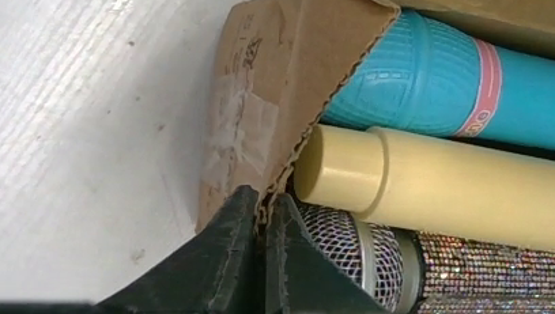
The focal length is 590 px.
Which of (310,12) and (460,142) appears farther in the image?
(460,142)

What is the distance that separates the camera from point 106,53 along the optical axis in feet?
0.980

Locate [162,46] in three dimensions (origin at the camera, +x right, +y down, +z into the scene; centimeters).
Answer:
(-5.9, -5.7, 30.4)

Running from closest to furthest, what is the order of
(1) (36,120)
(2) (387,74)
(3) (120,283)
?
1. (2) (387,74)
2. (1) (36,120)
3. (3) (120,283)

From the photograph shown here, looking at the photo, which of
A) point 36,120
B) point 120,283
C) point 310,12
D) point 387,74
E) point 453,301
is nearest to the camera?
point 310,12

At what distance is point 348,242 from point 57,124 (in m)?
0.182

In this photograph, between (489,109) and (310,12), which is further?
(489,109)

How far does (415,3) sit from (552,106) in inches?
2.57

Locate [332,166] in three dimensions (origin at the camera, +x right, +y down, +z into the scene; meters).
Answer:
(0.016, 0.003, 0.173)

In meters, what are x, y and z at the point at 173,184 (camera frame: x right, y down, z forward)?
(-0.056, 0.014, 0.319)

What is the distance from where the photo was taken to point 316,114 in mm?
133

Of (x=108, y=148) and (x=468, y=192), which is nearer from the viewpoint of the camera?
(x=468, y=192)

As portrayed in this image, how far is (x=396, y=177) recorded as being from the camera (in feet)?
0.589

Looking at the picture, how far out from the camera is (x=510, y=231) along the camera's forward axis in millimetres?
197

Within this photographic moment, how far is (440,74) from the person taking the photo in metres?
0.184

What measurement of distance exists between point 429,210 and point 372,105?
0.038m

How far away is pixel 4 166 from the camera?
0.980ft

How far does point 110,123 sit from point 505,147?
193mm

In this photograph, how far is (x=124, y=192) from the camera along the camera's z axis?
31.4 centimetres

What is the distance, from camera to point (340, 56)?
13.7 centimetres

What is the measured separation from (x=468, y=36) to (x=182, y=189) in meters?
0.179

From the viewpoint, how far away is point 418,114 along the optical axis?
0.188m

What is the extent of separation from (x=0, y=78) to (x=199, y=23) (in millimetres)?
102
